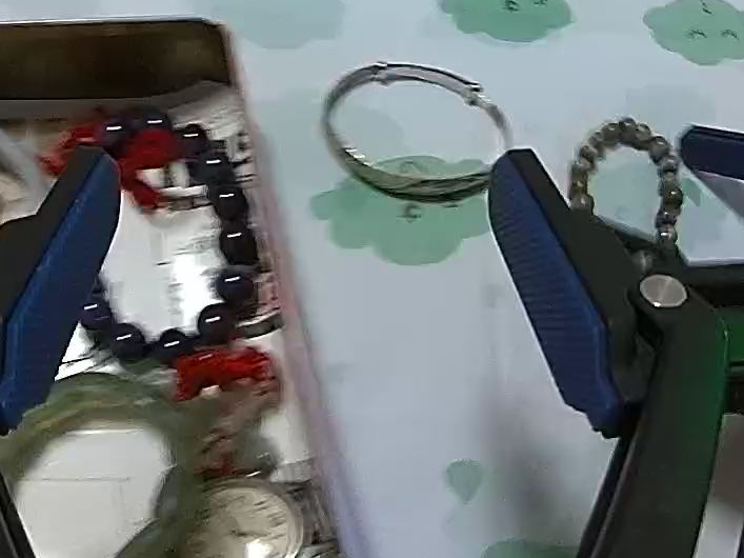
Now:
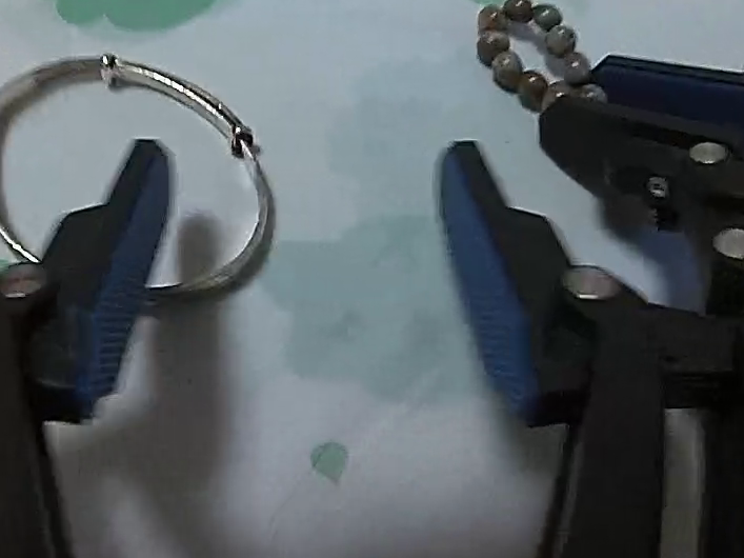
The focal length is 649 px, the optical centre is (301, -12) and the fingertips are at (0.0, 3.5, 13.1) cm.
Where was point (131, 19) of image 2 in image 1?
[500, 34]
